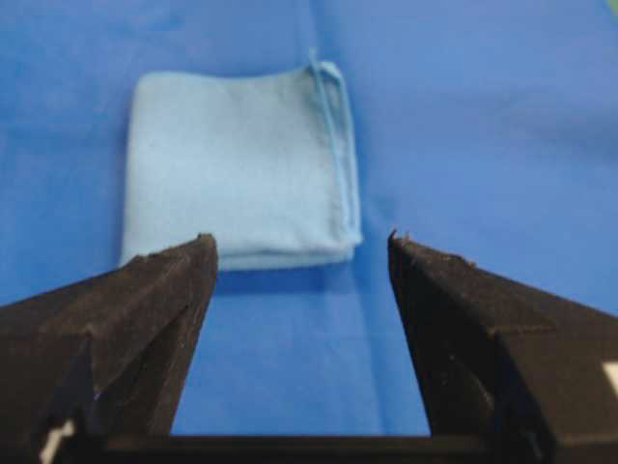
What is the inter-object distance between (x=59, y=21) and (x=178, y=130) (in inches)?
6.20

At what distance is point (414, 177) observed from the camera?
0.411m

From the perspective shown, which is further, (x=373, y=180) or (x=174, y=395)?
(x=373, y=180)

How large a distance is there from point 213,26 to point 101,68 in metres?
0.091

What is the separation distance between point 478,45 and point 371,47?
82 mm

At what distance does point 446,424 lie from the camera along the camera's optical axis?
0.123 m

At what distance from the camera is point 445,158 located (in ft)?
1.372

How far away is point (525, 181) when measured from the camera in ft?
1.347

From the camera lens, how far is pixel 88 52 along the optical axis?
46.1 cm

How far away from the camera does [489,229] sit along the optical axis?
0.394 metres

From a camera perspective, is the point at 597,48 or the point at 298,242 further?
the point at 597,48

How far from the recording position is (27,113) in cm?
43.3

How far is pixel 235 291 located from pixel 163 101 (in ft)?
0.462

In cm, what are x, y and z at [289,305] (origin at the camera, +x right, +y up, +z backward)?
(-0.5, -4.7, -37.2)

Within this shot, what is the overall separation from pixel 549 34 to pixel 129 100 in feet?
1.062

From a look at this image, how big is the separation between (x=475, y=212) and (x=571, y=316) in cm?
31.0

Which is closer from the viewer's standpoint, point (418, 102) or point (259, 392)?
point (259, 392)

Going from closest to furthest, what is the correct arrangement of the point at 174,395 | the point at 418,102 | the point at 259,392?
the point at 174,395 < the point at 259,392 < the point at 418,102

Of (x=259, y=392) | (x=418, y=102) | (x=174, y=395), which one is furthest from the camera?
(x=418, y=102)

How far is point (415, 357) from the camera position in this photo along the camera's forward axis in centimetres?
13.9

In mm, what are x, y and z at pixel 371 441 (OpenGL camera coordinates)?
(10, -30, -85)

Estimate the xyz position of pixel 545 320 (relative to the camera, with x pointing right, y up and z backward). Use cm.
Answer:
(3.9, -1.5, -9.7)

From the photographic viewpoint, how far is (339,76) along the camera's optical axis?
0.410 meters
